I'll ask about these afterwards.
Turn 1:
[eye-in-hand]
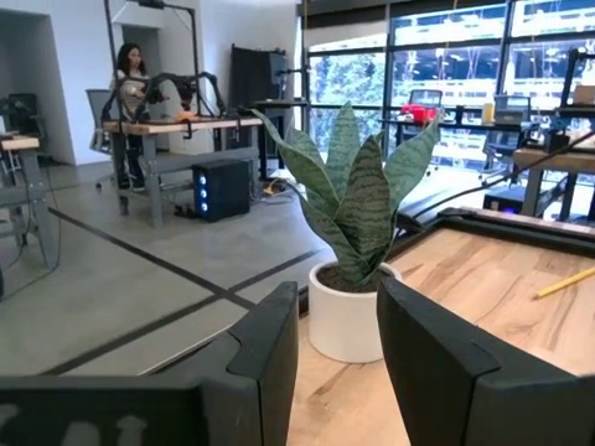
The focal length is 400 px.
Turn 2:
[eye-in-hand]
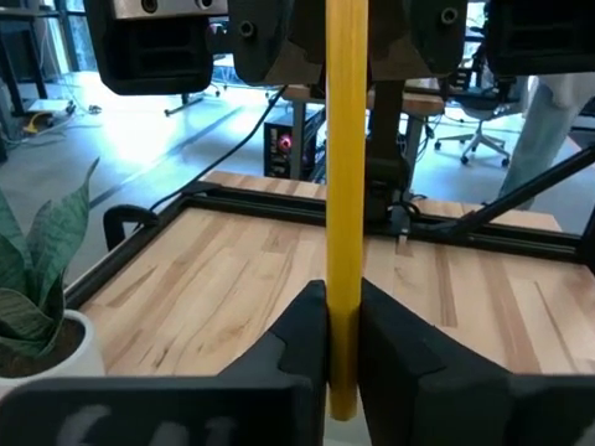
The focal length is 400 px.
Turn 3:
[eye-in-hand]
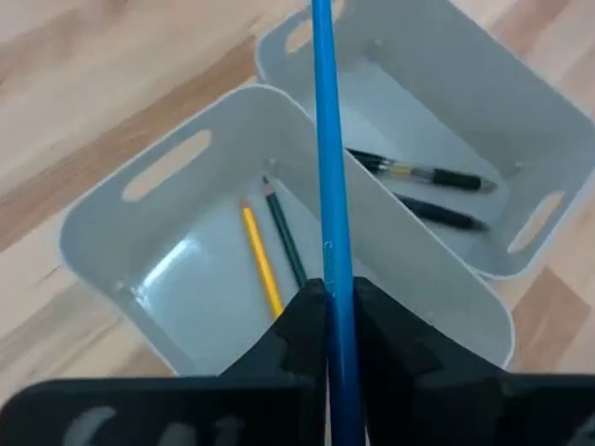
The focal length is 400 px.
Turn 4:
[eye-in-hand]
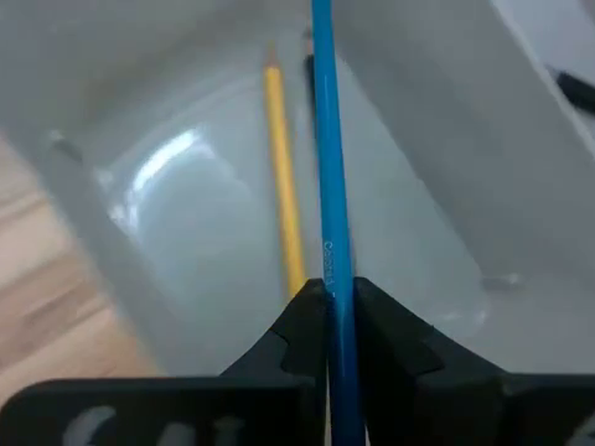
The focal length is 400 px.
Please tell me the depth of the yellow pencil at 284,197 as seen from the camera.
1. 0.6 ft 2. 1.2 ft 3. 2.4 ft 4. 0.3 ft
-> 1
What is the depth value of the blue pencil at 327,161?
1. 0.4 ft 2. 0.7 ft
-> 1
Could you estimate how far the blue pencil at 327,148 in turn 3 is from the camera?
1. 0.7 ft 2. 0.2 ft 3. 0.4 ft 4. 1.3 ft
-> 3
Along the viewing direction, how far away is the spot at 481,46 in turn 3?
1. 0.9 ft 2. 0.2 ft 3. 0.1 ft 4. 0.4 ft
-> 1
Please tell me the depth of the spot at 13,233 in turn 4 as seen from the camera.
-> 0.5 ft
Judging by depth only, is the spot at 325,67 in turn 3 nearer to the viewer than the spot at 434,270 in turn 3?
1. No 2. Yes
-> 2
